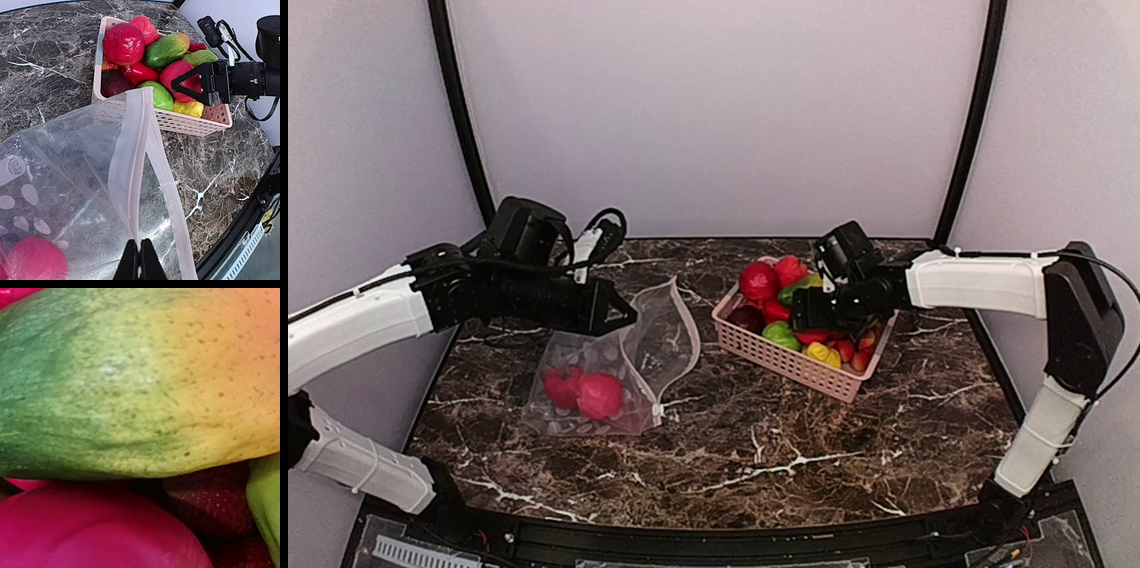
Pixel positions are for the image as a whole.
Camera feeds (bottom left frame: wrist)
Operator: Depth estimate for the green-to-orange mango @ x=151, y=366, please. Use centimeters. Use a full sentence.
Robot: The green-to-orange mango @ x=151, y=366 sits 5.6 cm from the camera.
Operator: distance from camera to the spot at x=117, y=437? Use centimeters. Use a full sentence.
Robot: The spot at x=117, y=437 sits 6.4 cm from the camera.
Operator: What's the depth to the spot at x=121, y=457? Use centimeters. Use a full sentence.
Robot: The depth of the spot at x=121, y=457 is 6.9 cm.
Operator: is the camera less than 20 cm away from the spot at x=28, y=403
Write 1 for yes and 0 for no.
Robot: 1
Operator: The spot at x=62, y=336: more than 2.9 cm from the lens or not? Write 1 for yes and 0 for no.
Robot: 1
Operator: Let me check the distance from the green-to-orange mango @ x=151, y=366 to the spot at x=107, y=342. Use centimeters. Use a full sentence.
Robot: The distance separating the green-to-orange mango @ x=151, y=366 and the spot at x=107, y=342 is roughly 0.9 cm.
